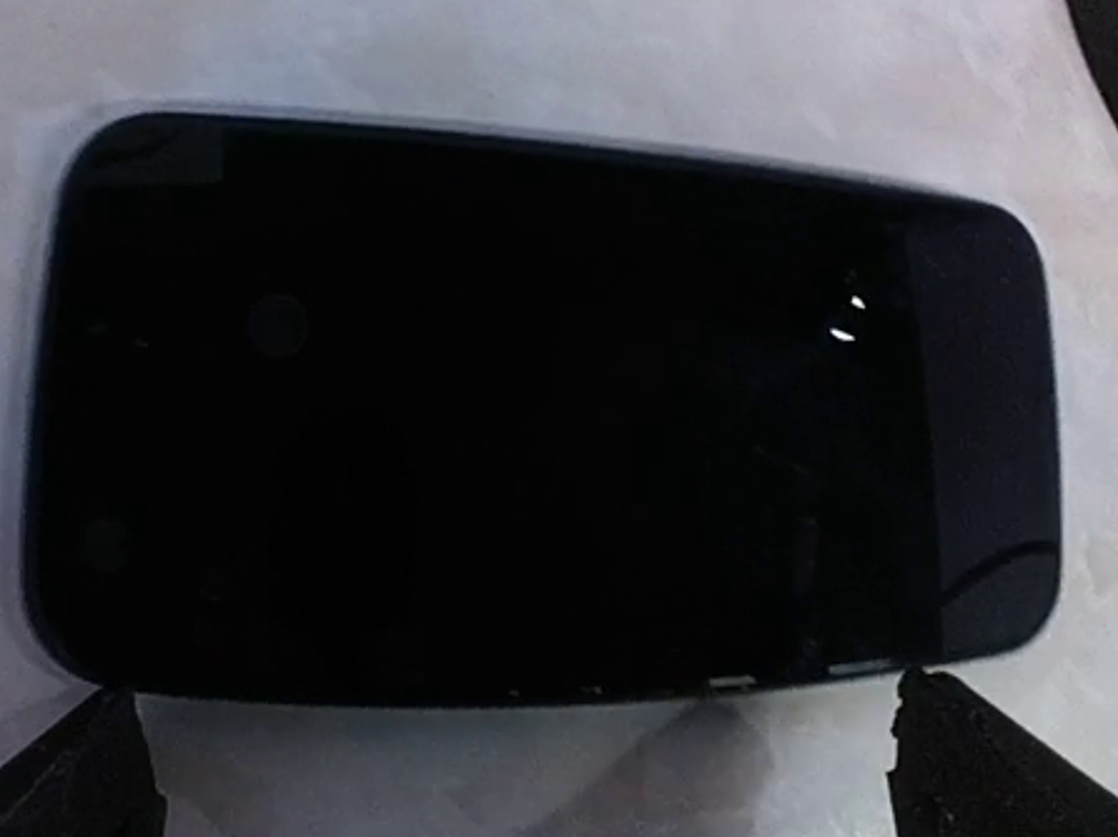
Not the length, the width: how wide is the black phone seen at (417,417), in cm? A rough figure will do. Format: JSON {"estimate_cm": 7}
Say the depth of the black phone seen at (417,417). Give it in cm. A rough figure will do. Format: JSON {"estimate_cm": 11}
